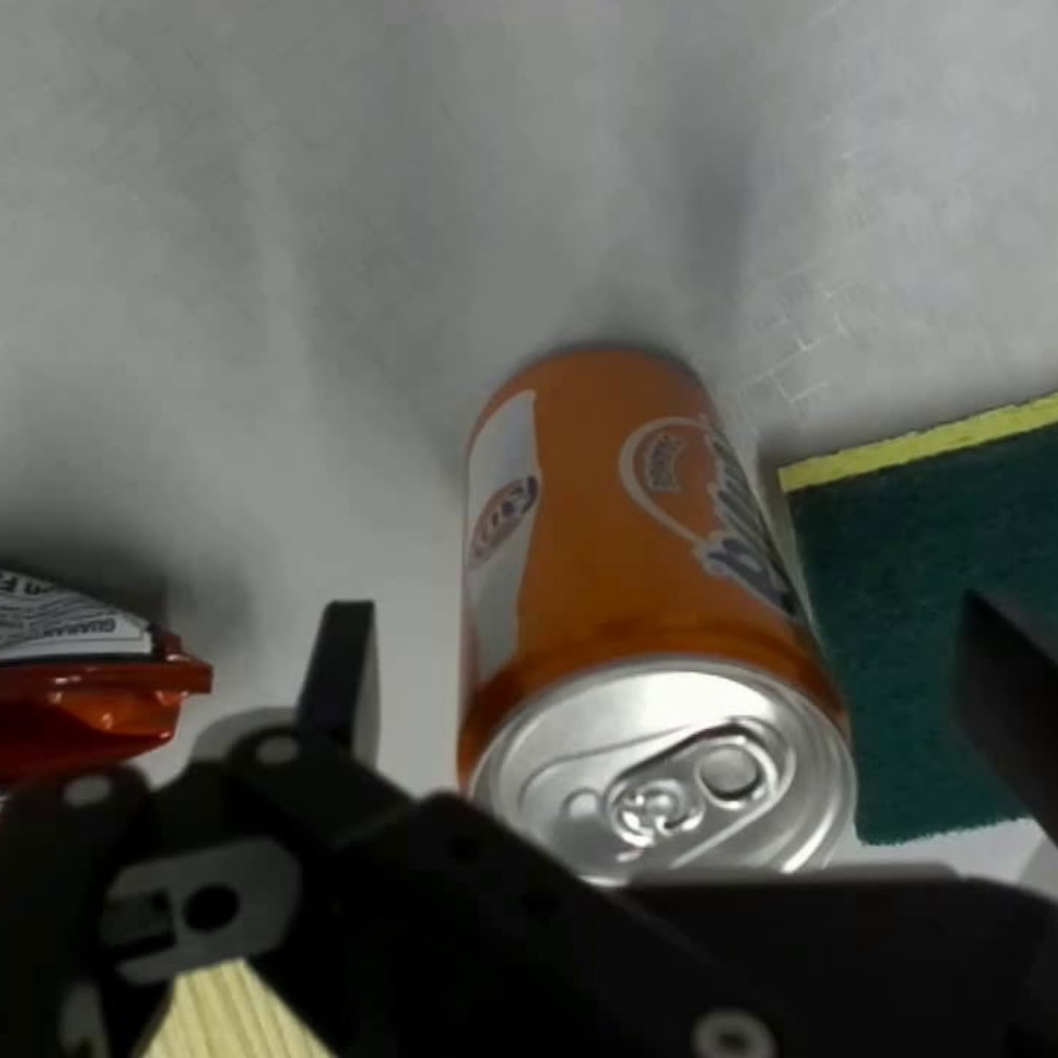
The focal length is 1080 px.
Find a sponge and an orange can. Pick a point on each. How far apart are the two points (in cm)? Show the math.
Sponge: pixel (994, 504), depth ≈ 22.6 cm
Orange can: pixel (654, 717), depth ≈ 14.3 cm
Offset across the image ≈ 9.1 cm
Depth offset = 22.6 - 14.3 = 8.3 cm
Straight-line distance = √(offset across the image² + depth offset²) = √(9.1² + 8.3²) = 12.3 cm
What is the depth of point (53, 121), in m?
0.197
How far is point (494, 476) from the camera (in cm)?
19.4
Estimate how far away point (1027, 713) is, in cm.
14.1
